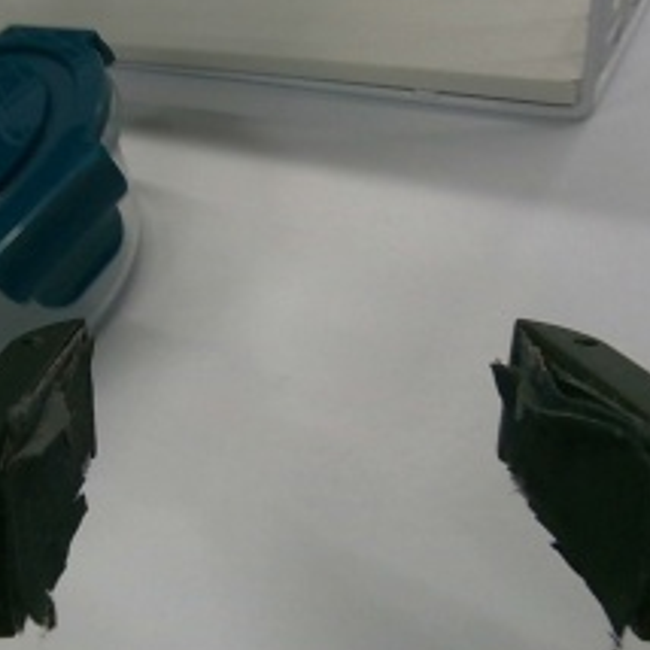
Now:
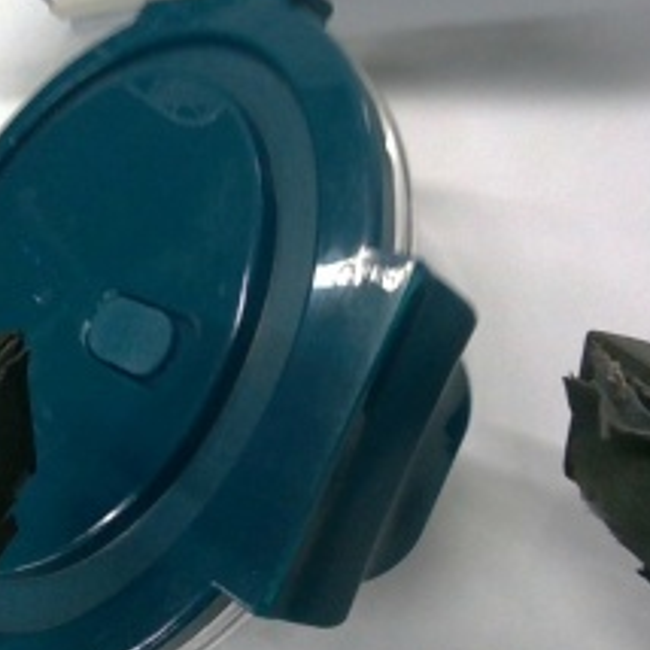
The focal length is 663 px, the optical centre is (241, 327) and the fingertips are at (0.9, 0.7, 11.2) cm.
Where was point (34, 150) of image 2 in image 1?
out of view
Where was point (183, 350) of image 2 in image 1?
out of view
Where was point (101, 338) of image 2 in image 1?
out of view
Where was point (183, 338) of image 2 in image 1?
out of view
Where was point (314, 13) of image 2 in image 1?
[101, 55]
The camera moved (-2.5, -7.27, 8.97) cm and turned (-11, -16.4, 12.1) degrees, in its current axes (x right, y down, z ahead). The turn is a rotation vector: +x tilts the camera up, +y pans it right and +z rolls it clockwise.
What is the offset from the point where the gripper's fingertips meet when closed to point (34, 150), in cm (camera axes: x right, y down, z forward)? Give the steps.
Match in image 1: out of view, so can't triangulate
Estimated depth ~ 16.2 cm
Right of the camera = (x - centre x) * depth / focal length = (34 - 241) * 16.2 / 663 = -5.1 cm
Down from the camera = (y - centre y) * depth / focal length = (150 - 327) * 16.2 / 663 = -4.3 cm
Offset = (right, down, depth) - fingertips = (-5.1, -4.3, 16.2) - (0.9, 0.7, 11.2) = (-6.0, -5.0, 5.0) cm
Between the fingers? no
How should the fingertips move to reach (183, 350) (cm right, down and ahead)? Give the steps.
Match in image 1: out of view, so can't triangulate
Estimated depth ~ 10.5 cm
Right of the camera = (x - centre x) * depth / focal length = (183 - 241) * 10.5 / 663 = -0.9 cm
Down from the camera = (y - centre y) * depth / focal length = (350 - 327) * 10.5 / 663 = 0.4 cm
Offset = (right, down, depth) - fingertips = (-0.9, 0.4, 10.5) - (0.9, 0.7, 11.2) = (-1.8, -0.3, -0.7) cm
Between the fingers? yes
